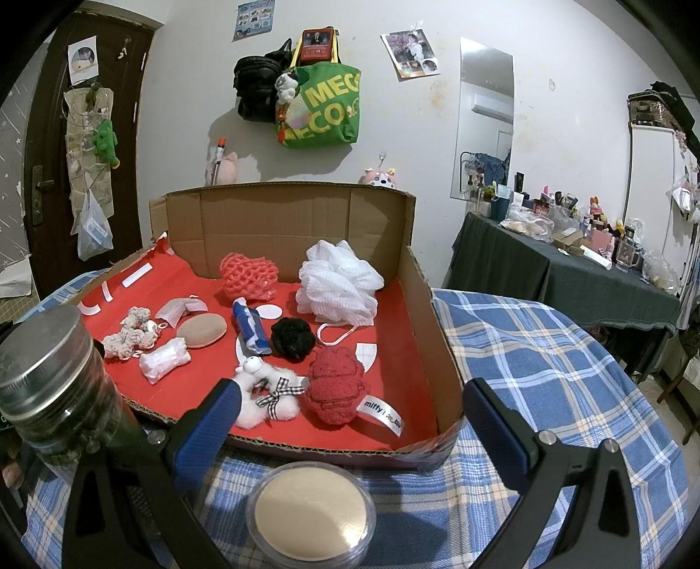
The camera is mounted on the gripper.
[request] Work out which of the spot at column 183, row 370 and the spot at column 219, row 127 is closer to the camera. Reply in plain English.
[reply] The spot at column 183, row 370.
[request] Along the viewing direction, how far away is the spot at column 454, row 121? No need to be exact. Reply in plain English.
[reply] About 95 cm from the camera.
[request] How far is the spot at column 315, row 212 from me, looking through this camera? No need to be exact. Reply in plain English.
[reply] Somewhere near 32 cm.
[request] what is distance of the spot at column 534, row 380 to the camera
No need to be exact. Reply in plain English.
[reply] The depth is 22 cm.
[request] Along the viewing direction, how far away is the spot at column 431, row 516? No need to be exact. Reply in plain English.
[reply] About 12 cm.
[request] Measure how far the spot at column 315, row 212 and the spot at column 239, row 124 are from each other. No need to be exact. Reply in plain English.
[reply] About 110 cm, straight-line.
